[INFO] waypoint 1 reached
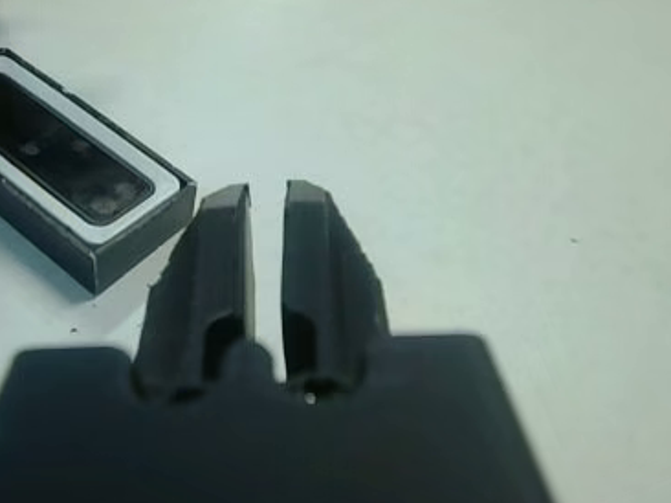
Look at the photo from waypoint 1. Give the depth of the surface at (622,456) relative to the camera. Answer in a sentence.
That's 20.1 centimeters.
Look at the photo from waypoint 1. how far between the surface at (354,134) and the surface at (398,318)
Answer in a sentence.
They're about 10.3 centimeters apart.
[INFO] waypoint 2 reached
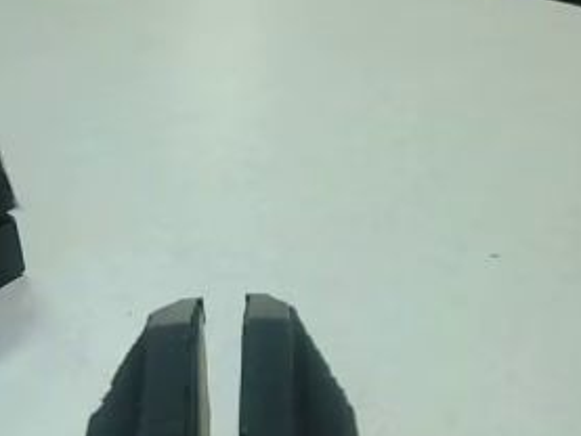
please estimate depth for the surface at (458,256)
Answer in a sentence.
The depth is 25.1 centimeters.
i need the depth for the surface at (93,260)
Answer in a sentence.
I'd estimate 22.3 centimeters.
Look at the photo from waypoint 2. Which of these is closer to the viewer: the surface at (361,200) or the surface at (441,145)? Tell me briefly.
The surface at (361,200), I think.
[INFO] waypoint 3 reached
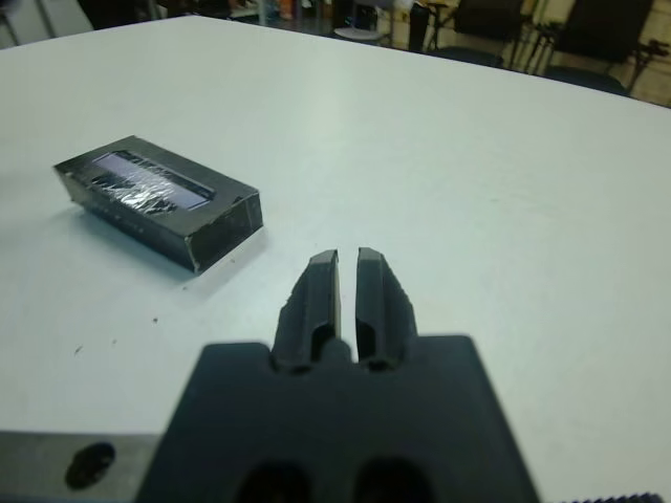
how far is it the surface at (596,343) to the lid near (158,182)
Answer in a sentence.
My estimate is 25.1 centimeters.
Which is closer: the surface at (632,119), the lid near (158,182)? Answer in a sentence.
That's the lid near (158,182).
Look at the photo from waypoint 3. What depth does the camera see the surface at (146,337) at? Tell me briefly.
Roughly 13.7 centimeters.
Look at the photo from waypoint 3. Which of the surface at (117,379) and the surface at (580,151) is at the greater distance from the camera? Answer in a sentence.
The surface at (580,151) lies farther out.
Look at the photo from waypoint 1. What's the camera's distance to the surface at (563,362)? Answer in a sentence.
That's 21.9 centimeters.
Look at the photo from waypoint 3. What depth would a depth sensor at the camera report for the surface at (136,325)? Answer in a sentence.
It's about 14.1 centimeters away.
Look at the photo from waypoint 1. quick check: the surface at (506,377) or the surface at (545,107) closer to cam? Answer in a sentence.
The surface at (506,377) is the nearer one.
